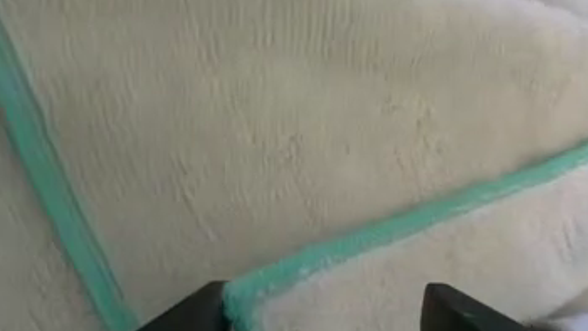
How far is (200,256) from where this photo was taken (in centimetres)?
12.6

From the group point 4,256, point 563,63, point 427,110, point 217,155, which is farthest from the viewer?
point 563,63

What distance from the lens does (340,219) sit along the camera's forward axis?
0.488 ft

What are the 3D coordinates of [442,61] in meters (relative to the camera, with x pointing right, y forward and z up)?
(0.044, 0.166, 0.031)

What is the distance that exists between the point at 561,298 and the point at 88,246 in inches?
6.35

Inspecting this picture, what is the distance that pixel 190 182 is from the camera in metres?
0.12

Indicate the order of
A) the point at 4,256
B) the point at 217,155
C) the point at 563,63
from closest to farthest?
the point at 4,256 < the point at 217,155 < the point at 563,63

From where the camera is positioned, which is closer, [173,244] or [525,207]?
[173,244]

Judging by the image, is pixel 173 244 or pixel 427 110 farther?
pixel 427 110

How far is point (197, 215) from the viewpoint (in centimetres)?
12.6

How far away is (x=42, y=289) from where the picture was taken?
0.11 m

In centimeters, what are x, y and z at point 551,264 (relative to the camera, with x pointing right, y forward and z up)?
(8.8, 18.6, -3.4)

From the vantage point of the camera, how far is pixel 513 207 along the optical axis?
0.18m

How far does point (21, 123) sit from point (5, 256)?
0.086 ft

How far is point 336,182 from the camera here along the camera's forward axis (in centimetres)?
14.8

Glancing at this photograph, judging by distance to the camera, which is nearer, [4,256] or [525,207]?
[4,256]

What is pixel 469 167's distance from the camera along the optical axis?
17.5cm

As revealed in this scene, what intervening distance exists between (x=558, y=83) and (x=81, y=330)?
0.17 meters

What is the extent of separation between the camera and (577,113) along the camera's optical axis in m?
0.20

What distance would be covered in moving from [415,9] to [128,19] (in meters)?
0.08

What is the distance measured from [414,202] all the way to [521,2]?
3.04 inches

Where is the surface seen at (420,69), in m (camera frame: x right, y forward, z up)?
(0.037, 0.163, 0.028)

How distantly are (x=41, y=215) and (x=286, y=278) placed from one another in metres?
0.06
